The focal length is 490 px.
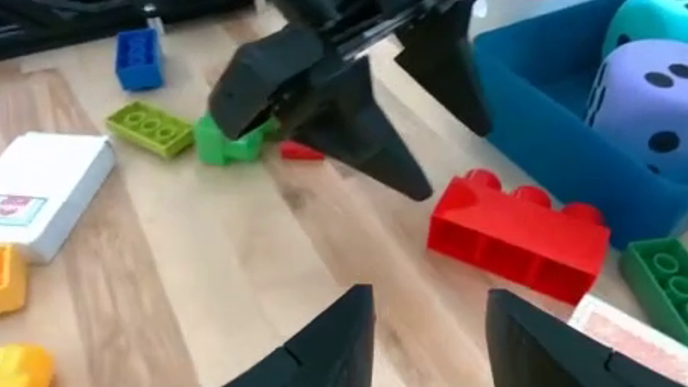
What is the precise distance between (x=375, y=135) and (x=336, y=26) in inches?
2.18

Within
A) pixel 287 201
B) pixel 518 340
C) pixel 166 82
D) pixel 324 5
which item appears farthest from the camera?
pixel 166 82

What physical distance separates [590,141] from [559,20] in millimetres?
156

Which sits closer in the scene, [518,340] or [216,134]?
[518,340]

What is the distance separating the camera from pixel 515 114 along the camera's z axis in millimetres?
332

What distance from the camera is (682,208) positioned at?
25.0cm

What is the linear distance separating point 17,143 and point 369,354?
35.4 centimetres

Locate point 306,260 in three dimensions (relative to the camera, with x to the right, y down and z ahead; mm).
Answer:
(-22, 41, 301)

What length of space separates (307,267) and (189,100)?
0.206m

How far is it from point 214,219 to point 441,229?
146mm

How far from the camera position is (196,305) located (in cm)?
28.0

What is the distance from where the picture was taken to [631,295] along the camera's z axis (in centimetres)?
27.3

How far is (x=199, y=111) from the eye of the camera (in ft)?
1.363

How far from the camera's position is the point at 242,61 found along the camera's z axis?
0.190m

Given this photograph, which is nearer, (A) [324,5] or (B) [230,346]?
(A) [324,5]

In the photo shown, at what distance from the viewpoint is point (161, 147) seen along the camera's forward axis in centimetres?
36.0

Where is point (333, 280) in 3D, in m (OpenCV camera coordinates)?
(-0.006, 0.051, 0.290)

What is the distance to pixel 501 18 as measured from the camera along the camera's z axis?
39.0 centimetres

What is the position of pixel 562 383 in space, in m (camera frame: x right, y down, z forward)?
(0.031, 0.027, 0.066)

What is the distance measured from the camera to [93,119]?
0.411 m

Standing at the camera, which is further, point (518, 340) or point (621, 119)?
point (621, 119)

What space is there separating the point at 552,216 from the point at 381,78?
0.723ft

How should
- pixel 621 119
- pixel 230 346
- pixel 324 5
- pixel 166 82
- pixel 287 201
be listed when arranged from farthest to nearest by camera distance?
pixel 166 82 → pixel 287 201 → pixel 621 119 → pixel 230 346 → pixel 324 5
